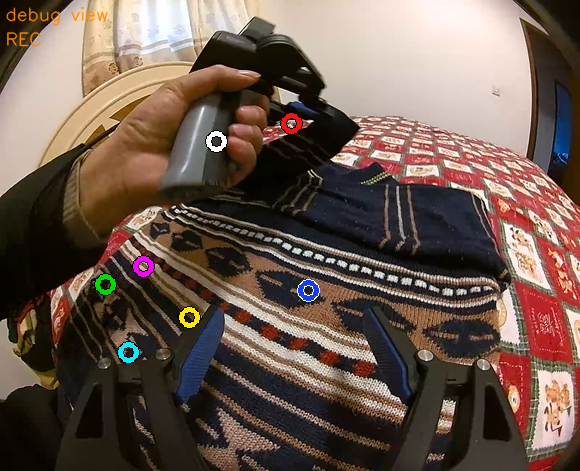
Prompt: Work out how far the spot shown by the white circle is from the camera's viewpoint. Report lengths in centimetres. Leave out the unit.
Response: 12.8

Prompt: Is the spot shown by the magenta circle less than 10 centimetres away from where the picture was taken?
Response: no

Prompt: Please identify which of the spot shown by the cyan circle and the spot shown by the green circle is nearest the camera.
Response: spot shown by the cyan circle

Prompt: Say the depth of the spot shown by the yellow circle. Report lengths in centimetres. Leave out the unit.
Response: 17.6

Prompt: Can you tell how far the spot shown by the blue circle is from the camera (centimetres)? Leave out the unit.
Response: 19.3

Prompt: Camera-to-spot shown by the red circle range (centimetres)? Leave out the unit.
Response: 101.5

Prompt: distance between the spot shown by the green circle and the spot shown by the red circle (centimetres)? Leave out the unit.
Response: 108.6

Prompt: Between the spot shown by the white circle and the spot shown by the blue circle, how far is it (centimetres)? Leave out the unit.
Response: 14.0

